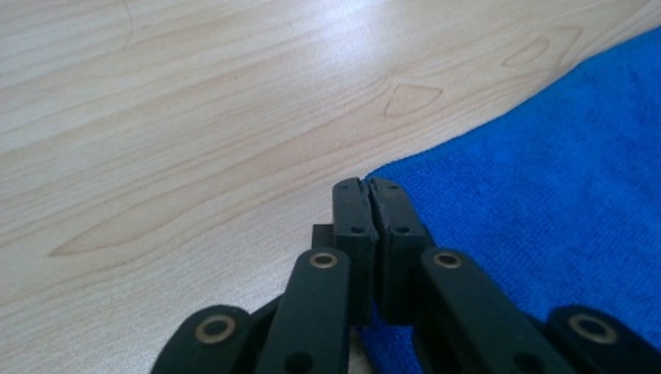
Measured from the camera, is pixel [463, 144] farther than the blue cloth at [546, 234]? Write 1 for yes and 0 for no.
1

